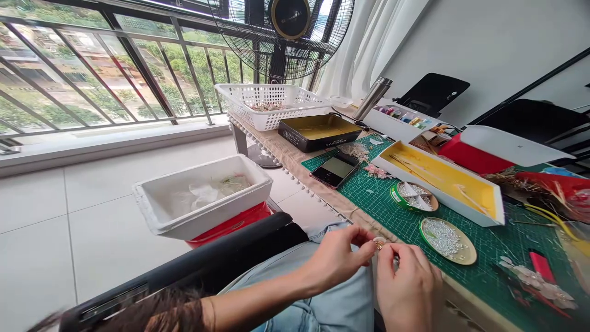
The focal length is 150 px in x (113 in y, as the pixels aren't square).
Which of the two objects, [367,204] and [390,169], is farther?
[390,169]

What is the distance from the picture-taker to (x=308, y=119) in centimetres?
58.9

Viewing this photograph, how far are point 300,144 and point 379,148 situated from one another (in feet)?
1.058

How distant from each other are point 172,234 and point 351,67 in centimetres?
222.6

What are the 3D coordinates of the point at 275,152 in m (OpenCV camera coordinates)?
(-0.074, -0.057, 0.436)

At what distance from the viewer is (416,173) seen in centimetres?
45.6

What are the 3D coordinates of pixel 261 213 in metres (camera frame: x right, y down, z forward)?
(-0.161, 0.259, 0.608)

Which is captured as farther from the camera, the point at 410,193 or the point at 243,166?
the point at 243,166

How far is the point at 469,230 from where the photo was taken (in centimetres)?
33.4

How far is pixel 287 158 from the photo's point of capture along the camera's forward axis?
1.321 feet

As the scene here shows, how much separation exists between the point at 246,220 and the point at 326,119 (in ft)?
2.086

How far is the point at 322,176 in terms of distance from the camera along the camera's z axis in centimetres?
36.5

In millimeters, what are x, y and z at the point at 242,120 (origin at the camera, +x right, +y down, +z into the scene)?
(-198, -210, 497)

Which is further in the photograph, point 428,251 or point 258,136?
point 258,136

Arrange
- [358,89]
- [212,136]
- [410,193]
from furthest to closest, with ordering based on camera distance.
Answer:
[358,89] → [212,136] → [410,193]

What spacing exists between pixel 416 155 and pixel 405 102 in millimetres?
1782

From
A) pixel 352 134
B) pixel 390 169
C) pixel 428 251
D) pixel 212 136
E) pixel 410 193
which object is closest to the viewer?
pixel 428 251

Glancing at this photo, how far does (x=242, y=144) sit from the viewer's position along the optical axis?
2.283 feet

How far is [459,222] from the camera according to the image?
0.346 metres

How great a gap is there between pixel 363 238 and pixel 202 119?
167.3 cm

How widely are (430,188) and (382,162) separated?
0.468ft

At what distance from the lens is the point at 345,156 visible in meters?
0.444

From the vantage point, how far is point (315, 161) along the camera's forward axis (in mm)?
405
